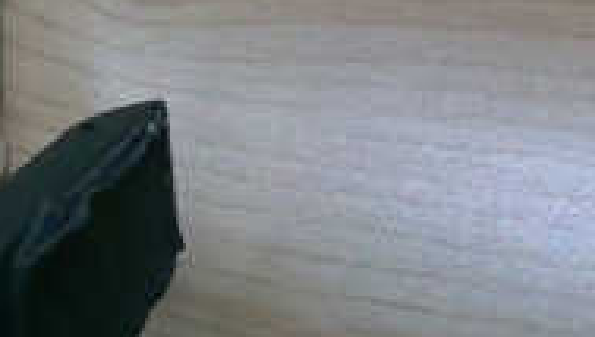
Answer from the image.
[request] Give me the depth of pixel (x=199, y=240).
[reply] about 12.4 cm
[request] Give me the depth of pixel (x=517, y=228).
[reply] about 11.0 cm
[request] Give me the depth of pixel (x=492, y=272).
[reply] about 10.9 cm
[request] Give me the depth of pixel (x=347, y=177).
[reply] about 12.0 cm
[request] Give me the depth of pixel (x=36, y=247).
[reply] about 6.6 cm
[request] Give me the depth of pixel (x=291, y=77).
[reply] about 13.0 cm
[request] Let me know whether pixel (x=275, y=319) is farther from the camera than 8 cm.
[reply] yes
